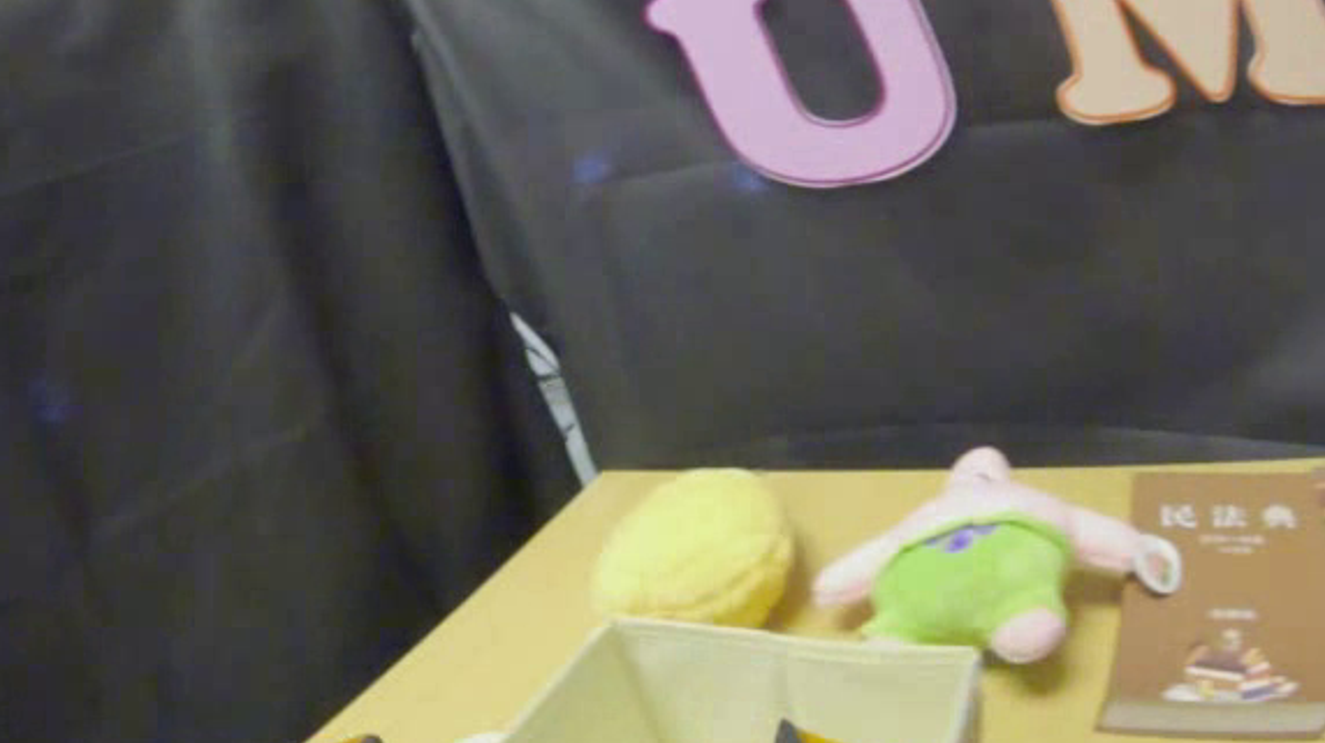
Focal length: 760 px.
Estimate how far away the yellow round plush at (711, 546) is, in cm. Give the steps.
Actual span: about 15.0 cm
Endpoints: (605, 540), (797, 552)
Span in pixels = sqrt((797 - 605)^2 + (552 - 540)^2) = 192 px
Depth = focal length * actual span / span in pixels = 760 * 15.0 / 192 = 59.4 cm
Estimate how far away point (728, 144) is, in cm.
77.1
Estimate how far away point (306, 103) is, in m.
0.769
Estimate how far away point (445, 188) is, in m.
0.914
